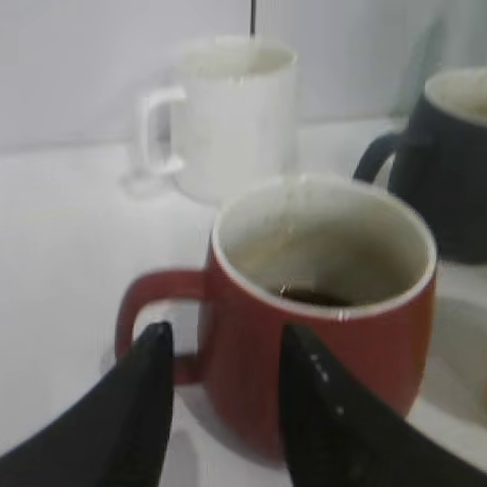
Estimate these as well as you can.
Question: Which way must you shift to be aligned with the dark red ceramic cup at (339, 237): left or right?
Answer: Right

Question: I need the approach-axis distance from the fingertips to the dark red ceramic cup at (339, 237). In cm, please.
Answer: 10 centimeters

